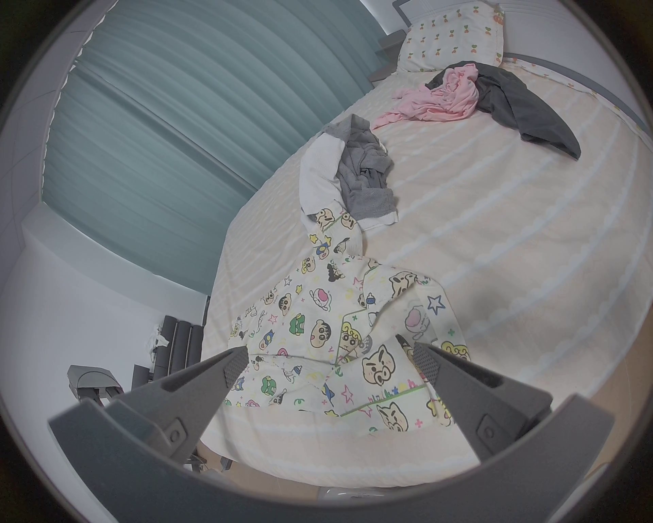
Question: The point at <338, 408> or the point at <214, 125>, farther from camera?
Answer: the point at <214, 125>

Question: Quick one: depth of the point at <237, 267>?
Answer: 768 millimeters

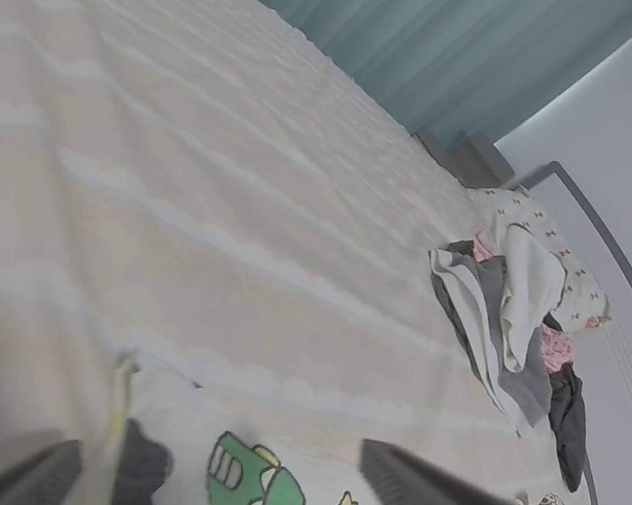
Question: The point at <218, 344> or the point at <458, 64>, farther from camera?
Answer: the point at <458, 64>

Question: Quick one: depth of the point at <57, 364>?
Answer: 92 millimeters

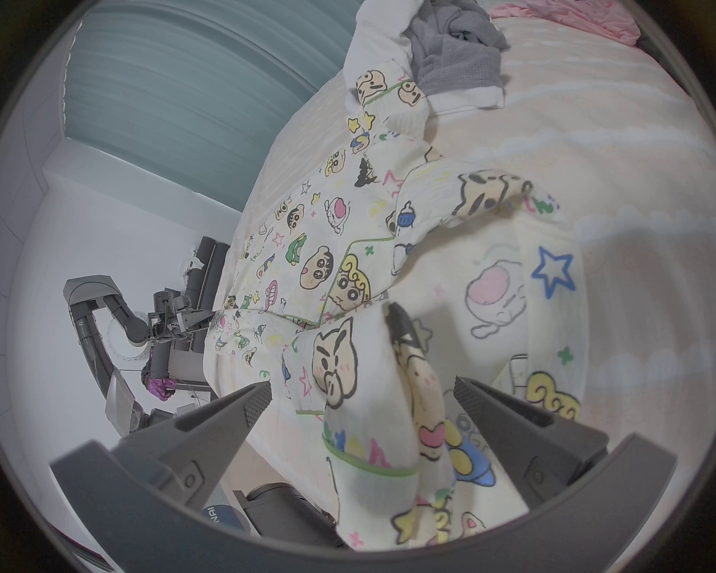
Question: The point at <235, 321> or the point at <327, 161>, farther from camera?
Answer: the point at <235, 321>

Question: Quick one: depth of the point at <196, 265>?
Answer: 1633 millimeters

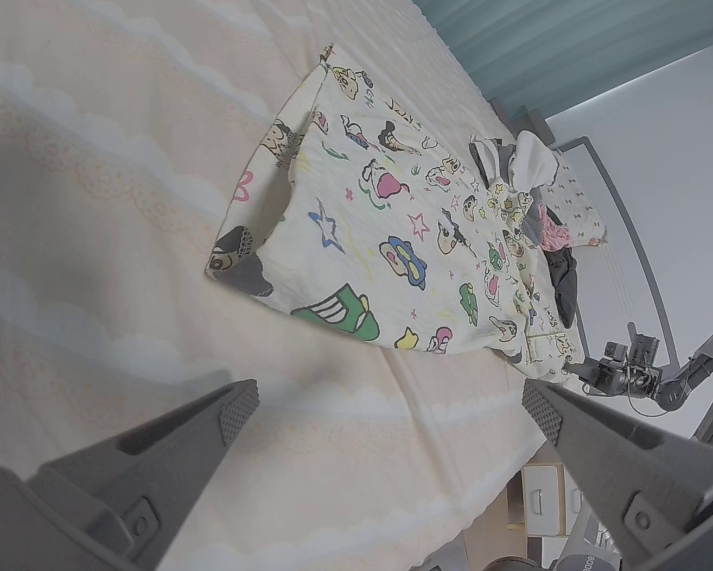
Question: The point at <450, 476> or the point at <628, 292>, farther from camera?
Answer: the point at <628, 292>

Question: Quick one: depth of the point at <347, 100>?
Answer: 220 millimeters

